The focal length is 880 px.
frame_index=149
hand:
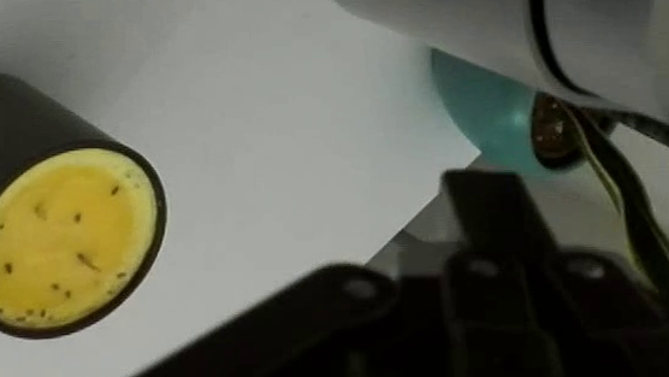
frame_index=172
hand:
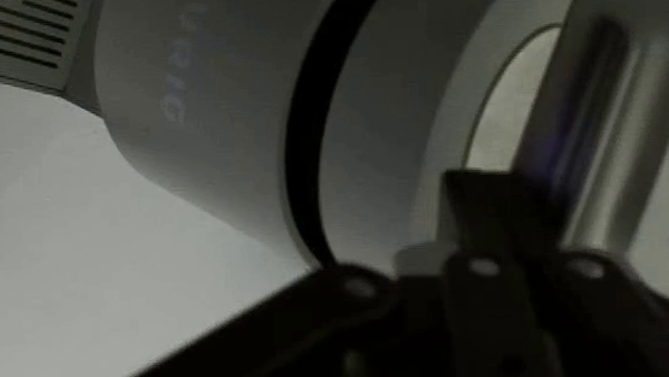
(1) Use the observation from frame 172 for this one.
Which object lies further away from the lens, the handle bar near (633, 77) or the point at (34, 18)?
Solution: The point at (34, 18)
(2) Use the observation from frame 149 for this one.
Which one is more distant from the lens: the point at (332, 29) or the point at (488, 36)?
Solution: The point at (332, 29)
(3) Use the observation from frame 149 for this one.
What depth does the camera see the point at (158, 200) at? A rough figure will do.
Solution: 41 cm
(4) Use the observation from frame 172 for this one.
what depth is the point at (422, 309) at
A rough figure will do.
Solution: 13 cm
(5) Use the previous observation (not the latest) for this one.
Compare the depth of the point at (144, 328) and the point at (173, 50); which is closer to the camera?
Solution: The point at (173, 50)
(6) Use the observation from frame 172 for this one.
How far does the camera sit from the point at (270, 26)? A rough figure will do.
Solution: 23 cm
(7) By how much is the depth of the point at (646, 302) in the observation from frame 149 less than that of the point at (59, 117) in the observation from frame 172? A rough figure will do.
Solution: 38 cm
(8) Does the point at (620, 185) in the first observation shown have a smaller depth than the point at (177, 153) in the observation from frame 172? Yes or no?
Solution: No
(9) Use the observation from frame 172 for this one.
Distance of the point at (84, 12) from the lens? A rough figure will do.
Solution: 47 cm
